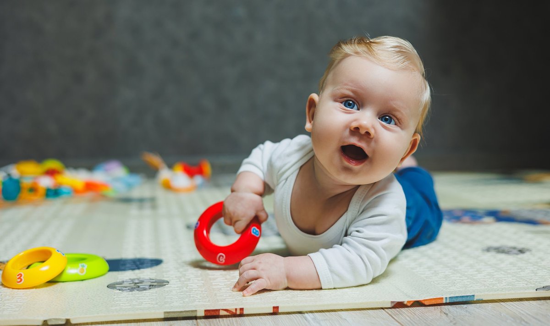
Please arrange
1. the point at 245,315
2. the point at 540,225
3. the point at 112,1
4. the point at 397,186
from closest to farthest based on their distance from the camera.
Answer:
1. the point at 245,315
2. the point at 397,186
3. the point at 540,225
4. the point at 112,1

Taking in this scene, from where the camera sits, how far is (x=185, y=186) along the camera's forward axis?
5.64 feet

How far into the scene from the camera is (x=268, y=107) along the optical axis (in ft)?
7.45

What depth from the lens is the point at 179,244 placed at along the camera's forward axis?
100cm

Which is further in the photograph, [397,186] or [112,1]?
[112,1]

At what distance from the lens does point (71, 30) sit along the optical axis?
6.93ft

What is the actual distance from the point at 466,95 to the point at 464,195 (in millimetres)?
984

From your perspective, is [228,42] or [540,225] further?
[228,42]

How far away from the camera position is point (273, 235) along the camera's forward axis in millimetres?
1060

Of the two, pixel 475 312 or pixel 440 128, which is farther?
pixel 440 128

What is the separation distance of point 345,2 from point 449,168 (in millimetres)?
866

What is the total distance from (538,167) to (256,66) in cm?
138

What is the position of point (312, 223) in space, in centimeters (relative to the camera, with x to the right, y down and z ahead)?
(6, 9, 83)

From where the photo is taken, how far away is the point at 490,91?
2.44m

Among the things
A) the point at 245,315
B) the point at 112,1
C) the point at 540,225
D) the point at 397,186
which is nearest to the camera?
the point at 245,315

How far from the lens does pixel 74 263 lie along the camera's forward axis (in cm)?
77

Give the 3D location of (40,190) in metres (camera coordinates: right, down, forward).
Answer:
(-0.68, 0.08, 1.54)

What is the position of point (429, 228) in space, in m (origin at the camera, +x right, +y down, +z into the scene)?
(0.28, 0.12, 0.97)

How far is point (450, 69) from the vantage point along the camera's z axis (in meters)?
2.38

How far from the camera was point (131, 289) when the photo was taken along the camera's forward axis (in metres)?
0.72

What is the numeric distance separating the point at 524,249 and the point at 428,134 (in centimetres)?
155

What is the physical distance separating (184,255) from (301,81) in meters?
1.47

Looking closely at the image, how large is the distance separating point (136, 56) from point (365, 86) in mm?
1628
